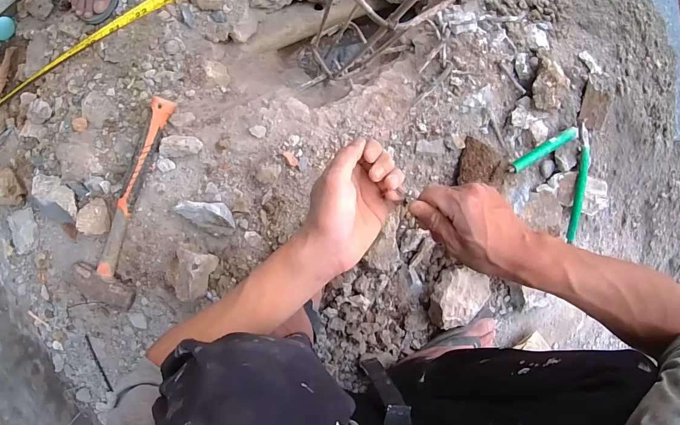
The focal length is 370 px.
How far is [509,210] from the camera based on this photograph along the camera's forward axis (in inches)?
13.96

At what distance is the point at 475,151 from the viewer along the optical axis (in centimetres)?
56.2

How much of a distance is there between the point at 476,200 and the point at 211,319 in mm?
280

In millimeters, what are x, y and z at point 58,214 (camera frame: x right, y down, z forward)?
(-483, 13, 513)

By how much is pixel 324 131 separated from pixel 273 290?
301 millimetres

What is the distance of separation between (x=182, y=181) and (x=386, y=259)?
350mm

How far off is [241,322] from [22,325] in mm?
588

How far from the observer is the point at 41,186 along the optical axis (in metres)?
0.50

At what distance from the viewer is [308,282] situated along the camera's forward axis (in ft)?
1.14

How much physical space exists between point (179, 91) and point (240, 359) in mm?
549

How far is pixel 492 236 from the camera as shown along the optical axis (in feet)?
1.09

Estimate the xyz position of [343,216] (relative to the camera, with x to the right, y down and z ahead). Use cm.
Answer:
(0.4, 0.4, 33.0)

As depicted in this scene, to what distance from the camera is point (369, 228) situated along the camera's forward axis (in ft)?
1.22

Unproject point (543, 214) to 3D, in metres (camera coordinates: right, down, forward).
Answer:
(0.342, 0.010, 0.555)

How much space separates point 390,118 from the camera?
57.1 cm

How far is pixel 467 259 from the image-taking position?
1.146ft

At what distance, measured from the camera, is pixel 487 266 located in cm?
34.3
